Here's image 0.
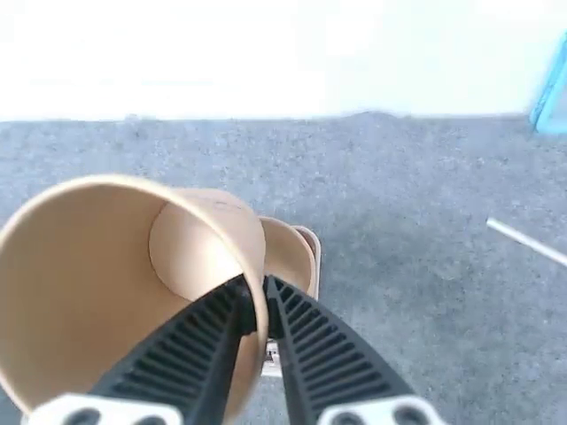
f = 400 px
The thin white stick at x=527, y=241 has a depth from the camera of forty centimetres.
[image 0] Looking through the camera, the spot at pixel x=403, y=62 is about forty-eight centimetres away.
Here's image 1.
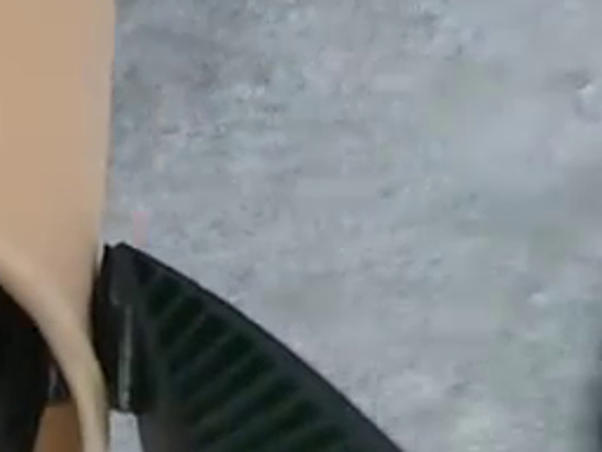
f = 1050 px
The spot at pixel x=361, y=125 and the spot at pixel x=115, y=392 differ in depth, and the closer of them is the spot at pixel x=115, y=392.
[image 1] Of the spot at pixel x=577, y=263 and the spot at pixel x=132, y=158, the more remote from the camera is the spot at pixel x=577, y=263.
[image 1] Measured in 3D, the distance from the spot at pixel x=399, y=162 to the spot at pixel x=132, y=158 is seven centimetres.
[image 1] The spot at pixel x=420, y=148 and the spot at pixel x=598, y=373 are nine centimetres apart.
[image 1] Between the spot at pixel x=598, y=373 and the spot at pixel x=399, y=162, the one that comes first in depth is the spot at pixel x=399, y=162.
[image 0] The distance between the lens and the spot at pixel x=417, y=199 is forty-three centimetres.
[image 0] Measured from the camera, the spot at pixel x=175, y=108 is fifty-four centimetres away.
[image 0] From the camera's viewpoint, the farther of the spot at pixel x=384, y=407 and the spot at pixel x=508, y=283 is the spot at pixel x=508, y=283.
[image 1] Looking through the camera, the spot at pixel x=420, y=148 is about twenty-six centimetres away.
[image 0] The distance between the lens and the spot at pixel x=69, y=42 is forty-seven centimetres.
